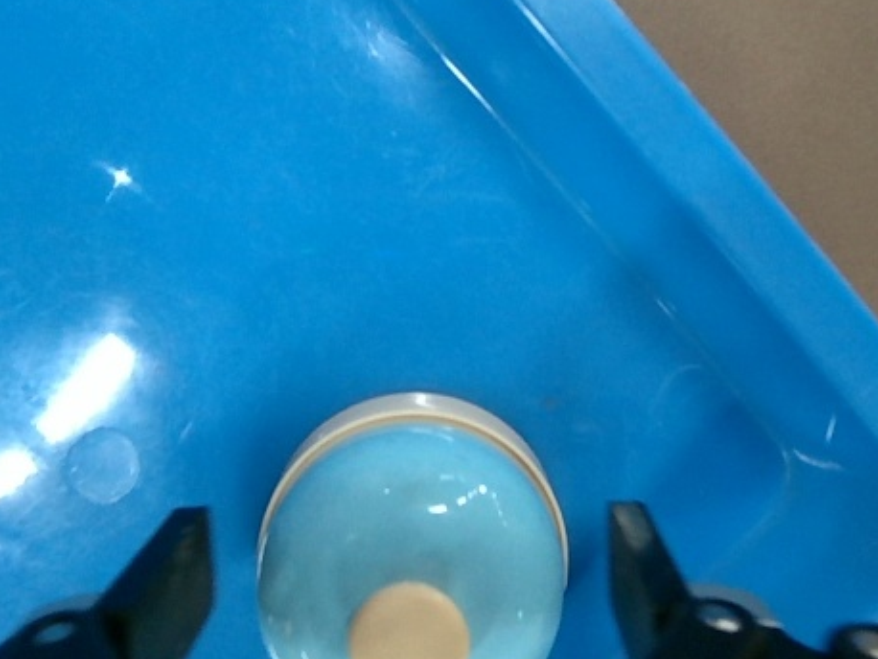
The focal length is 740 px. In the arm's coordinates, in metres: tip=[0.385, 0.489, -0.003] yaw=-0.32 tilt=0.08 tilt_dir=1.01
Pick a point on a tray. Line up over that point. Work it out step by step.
Tray: pixel (252, 127)
Going straight down, the gripper lands at: (409, 523)
Error right in the image ≈ -0.032 m
Error up in the image ≈ 0.088 m
Image right, in the arm's axes = (cos(yaw), sin(yaw)) = (cos(-0.32), sin(-0.32)) = (0.949, -0.315)
Image up, in the arm's axes = (-sin(yaw), cos(yaw)) = (0.315, 0.949)
Move = error right · image right + error up · image up = -0.032 · (0.949, -0.315) + 0.088 · (0.315, 0.949) = (-0.003, 0.094) m
Target = tip + move = (0.385, 0.489) + (-0.003, 0.094) = (0.382, 0.583) m
Length of the move = √((-0.003)² + 0.094²) = 0.094 m
Lined up to begin with (within 0.02 m)? 0.094 ≥ 0.02, so no
